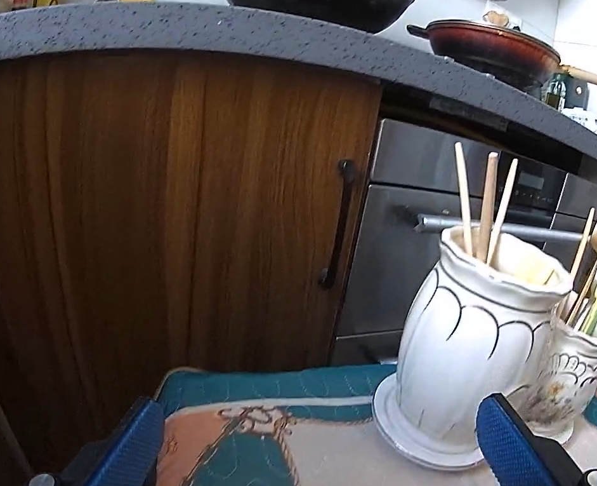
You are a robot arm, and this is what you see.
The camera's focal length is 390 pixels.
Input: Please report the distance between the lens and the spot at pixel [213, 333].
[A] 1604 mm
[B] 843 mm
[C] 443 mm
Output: [C]
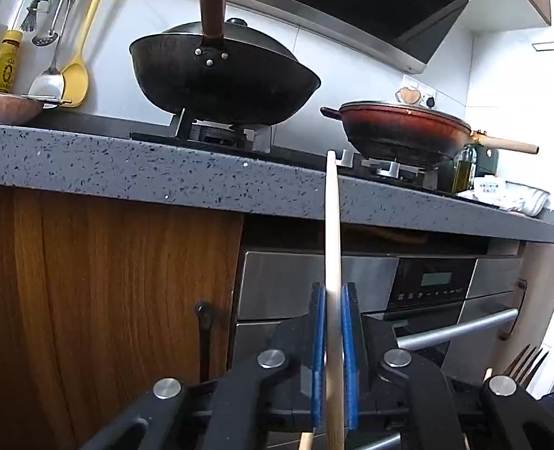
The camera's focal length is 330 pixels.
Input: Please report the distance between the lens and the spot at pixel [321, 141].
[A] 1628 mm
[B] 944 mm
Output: [B]
